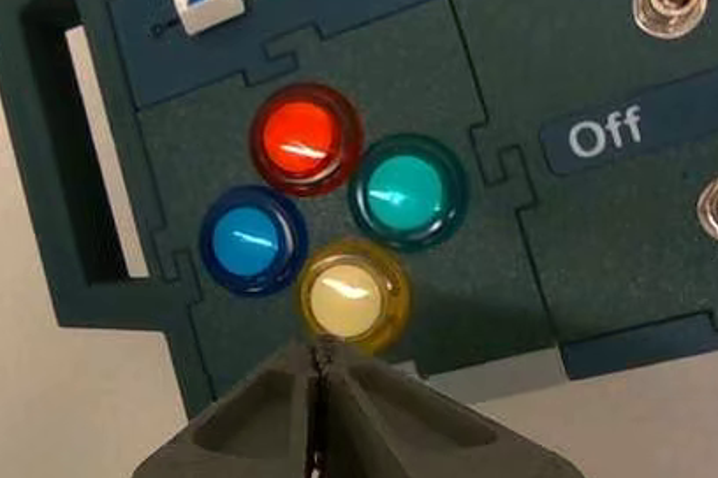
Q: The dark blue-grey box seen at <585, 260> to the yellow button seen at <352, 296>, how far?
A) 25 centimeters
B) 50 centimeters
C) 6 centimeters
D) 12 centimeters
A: C
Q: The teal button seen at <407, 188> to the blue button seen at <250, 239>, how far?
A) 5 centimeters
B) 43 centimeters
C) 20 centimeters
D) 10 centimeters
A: A
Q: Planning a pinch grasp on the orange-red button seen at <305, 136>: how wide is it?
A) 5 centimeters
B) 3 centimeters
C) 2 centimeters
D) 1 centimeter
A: B
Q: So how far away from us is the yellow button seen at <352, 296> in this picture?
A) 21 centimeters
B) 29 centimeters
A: A
